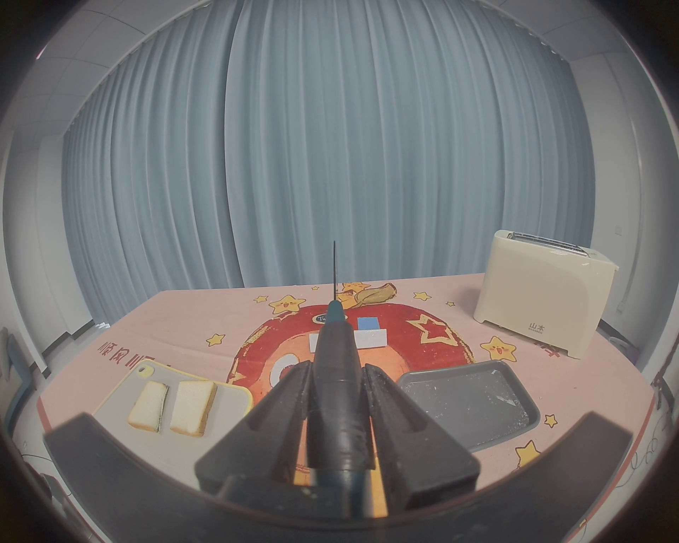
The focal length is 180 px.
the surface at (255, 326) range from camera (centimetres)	33.1
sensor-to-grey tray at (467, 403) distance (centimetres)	15.4
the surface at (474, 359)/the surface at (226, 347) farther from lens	surface at (226, 347)
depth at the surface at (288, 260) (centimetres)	100.2
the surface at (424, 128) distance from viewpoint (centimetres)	72.1
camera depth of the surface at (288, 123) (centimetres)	75.7
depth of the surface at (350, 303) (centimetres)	39.5
